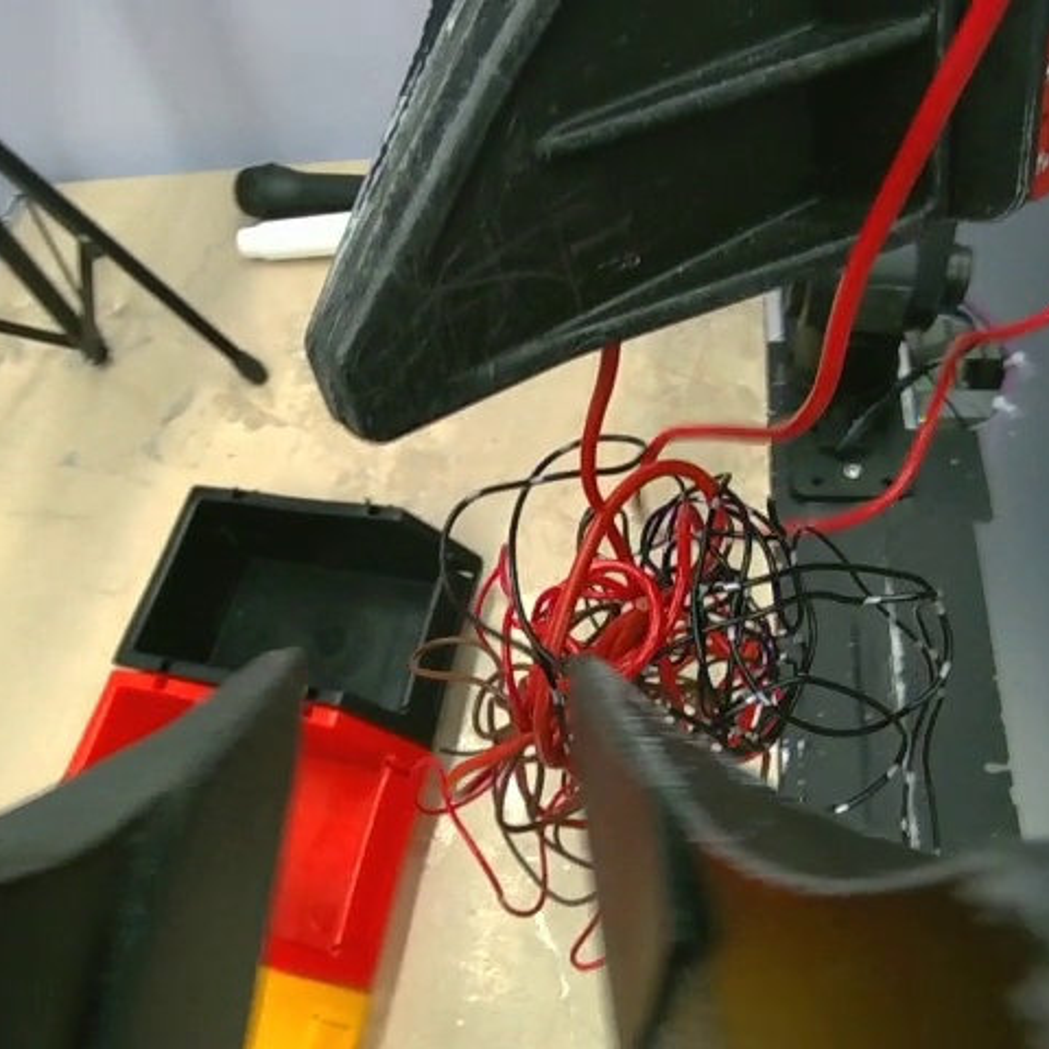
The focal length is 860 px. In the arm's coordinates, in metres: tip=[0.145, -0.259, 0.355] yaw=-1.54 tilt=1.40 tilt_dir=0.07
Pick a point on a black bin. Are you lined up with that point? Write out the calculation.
Black bin: at (331, 580)
Going straight down, the gripper lands at: (597, 922)
Offset right in the image ≈ -0.159 m
Offset up in the image ≈ 0.213 m
Image right, in the arm's axes = (cos(yaw), sin(yaw)) = (cos(-1.54), sin(-1.54)) = (0.031, -1.000)
Image up, in the arm's axes = (-sin(yaw), cos(yaw)) = (1.000, 0.031)
Move = offset right * image right + offset up * image up = -0.159 * (0.031, -1.000) + 0.213 * (1.000, 0.031) = (0.208, 0.166) m
Goal = tip + move = (0.145, -0.259) + (0.208, 0.166) = (0.353, -0.093) m
Distance to move = sqrt(0.208^2 + 0.166^2) = 0.266 m
Lined up (within 0.02 m)? 0.266 >= 0.02, so no
